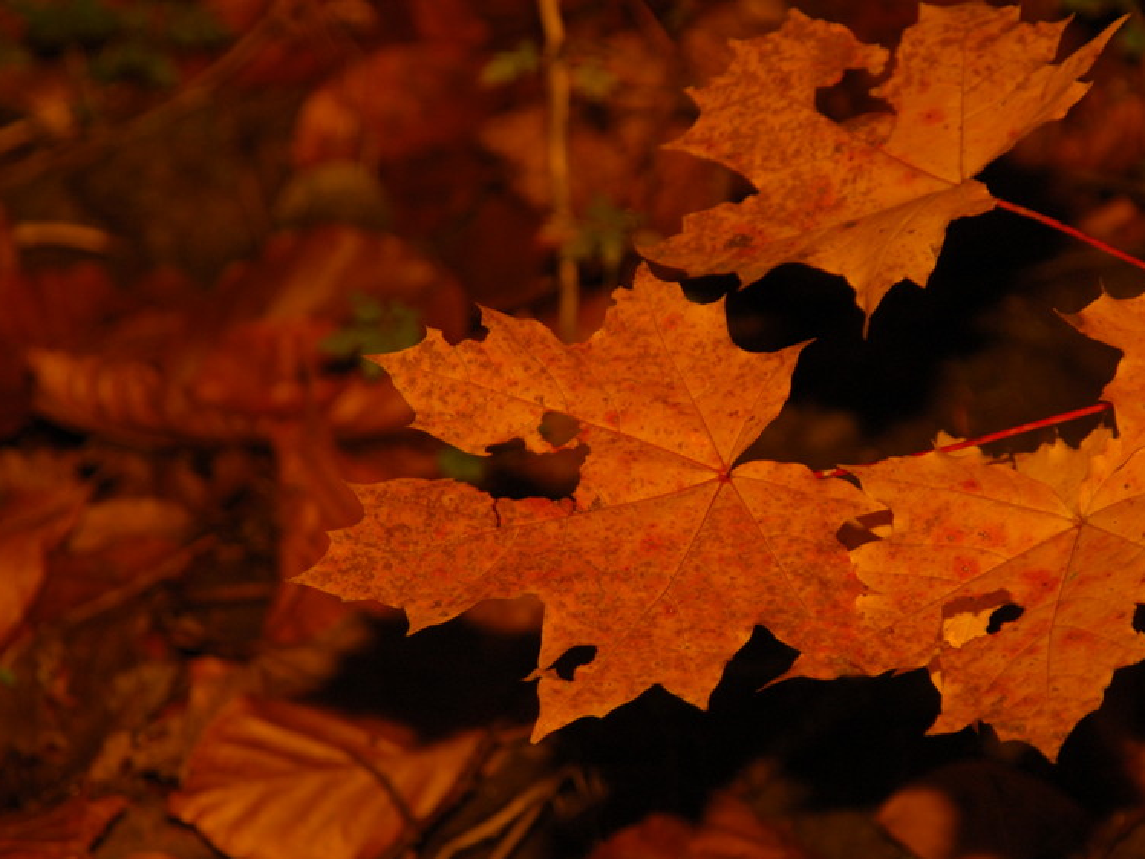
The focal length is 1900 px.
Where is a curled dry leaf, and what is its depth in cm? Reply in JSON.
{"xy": [309, 786], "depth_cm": 37.0}
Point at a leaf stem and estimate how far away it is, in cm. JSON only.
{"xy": [994, 435], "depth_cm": 29.5}
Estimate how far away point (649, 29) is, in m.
0.458
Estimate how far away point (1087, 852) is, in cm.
35.2
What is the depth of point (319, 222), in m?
0.488
